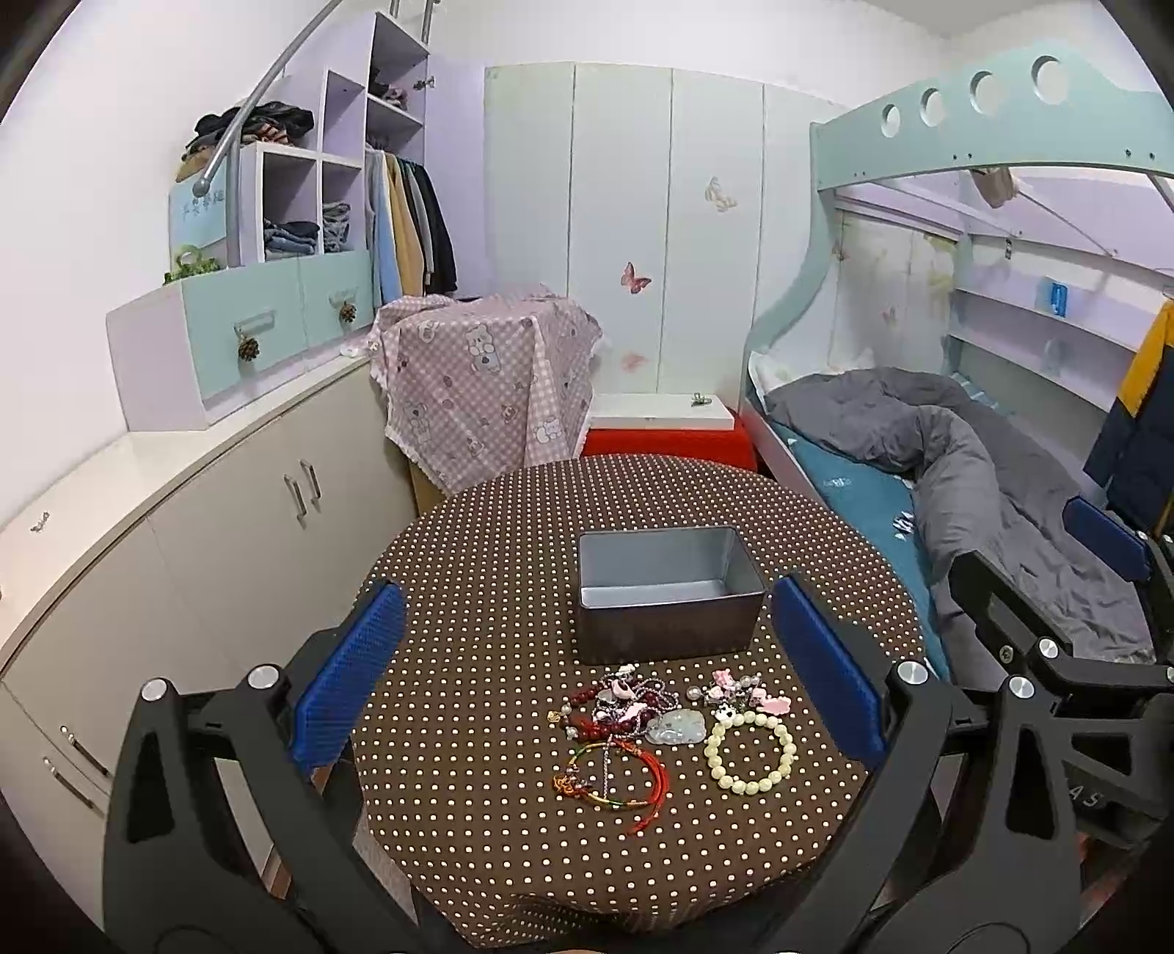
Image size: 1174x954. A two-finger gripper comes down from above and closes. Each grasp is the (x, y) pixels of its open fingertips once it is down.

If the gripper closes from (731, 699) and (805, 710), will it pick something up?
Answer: No

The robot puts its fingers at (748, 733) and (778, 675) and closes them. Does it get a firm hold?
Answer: Yes

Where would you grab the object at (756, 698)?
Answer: [[765, 726], [778, 684]]

